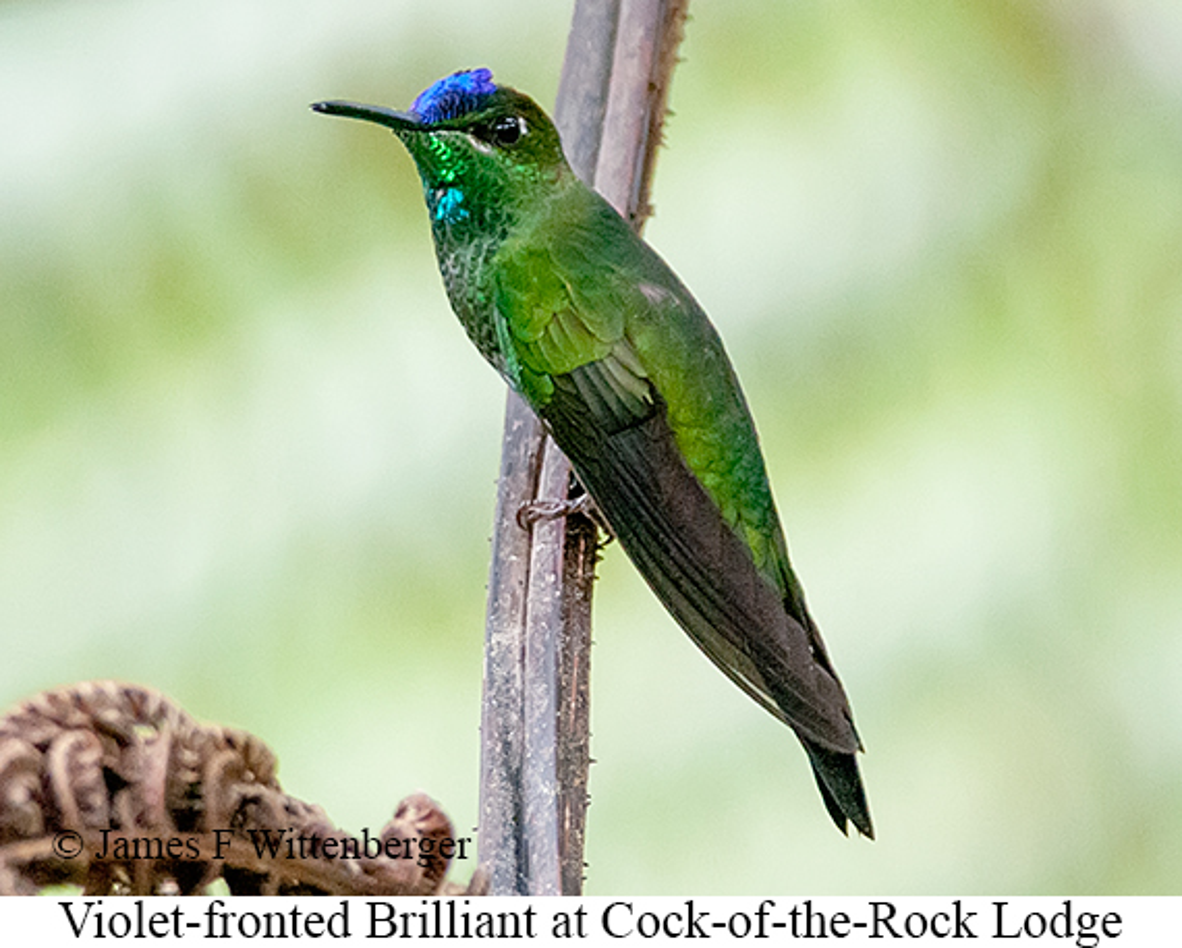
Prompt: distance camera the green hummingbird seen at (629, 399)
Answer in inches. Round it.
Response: 11 in

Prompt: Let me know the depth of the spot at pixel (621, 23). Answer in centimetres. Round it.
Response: 27 cm

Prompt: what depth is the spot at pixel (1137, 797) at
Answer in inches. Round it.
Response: 14 in

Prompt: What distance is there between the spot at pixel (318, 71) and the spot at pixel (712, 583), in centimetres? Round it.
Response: 14 cm

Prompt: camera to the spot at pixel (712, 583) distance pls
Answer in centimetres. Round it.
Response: 26 cm

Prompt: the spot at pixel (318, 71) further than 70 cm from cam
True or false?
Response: false

